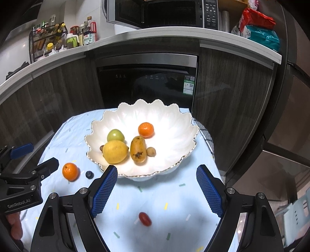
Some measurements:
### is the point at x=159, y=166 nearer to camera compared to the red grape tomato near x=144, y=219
no

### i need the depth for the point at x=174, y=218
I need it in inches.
7.1 in

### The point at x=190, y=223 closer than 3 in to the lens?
no

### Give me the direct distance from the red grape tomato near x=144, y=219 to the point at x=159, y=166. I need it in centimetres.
12.2 cm

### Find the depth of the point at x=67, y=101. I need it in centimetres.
52.8 cm

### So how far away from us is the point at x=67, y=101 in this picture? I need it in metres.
0.533 m

